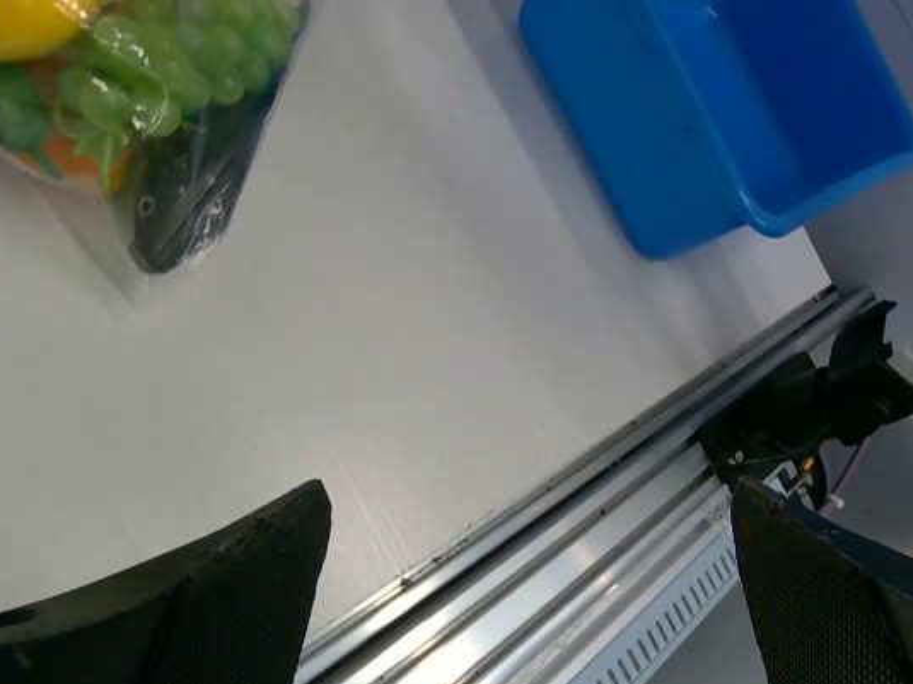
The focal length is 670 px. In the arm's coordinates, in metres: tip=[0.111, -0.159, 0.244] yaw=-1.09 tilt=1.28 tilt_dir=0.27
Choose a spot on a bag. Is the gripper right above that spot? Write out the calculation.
Bag: at (139, 120)
Spot straight below the gripper: (264, 582)
Offset right in the image ≈ -0.094 m
Offset up in the image ≈ 0.175 m
Image right, in the arm's axes = (cos(yaw), sin(yaw)) = (cos(-1.09), sin(-1.09)) = (0.462, -0.887)
Image up, in the arm's axes = (-sin(yaw), cos(yaw)) = (0.887, 0.462)
Move = offset right * image right + offset up * image up = -0.094 * (0.462, -0.887) + 0.175 * (0.887, 0.462) = (0.112, 0.164) m
Goal = tip + move = (0.111, -0.159) + (0.112, 0.164) = (0.223, 0.005) m
Distance to move = sqrt(0.112^2 + 0.164^2) = 0.199 m
Lined up (within 0.02 m)? 0.199 >= 0.02, so no
